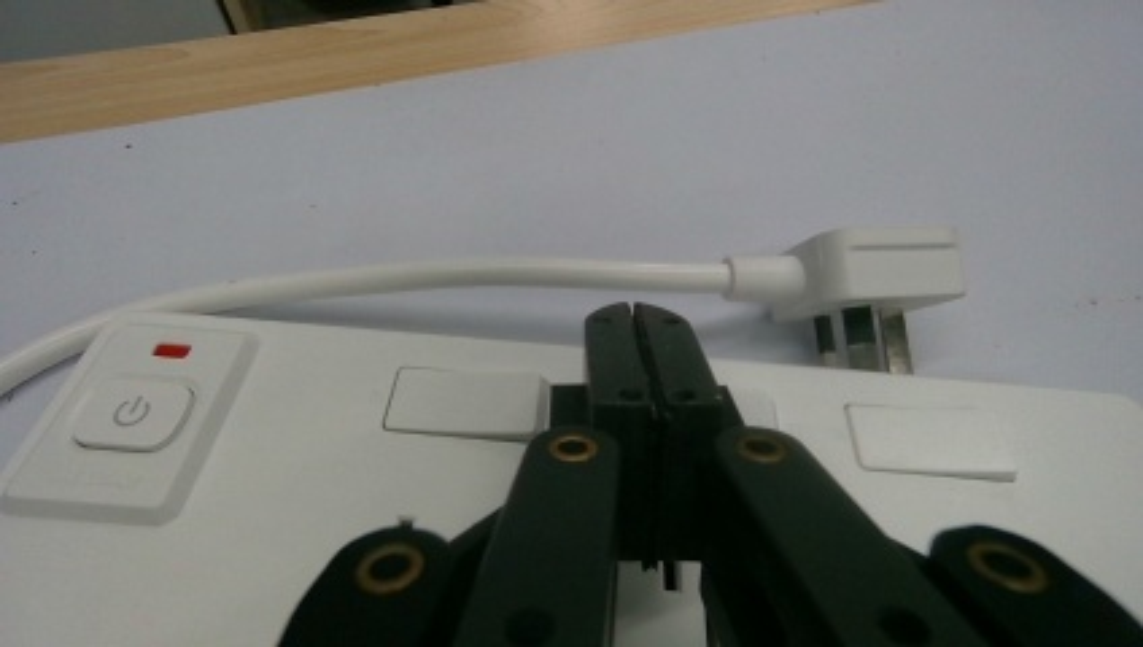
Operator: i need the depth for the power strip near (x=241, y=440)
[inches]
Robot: around 4.1 inches
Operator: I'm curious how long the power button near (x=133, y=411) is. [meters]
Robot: around 0.020 meters
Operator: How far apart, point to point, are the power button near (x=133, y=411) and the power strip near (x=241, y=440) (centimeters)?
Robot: around 2.0 centimeters
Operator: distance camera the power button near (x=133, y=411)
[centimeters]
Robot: around 10.3 centimeters
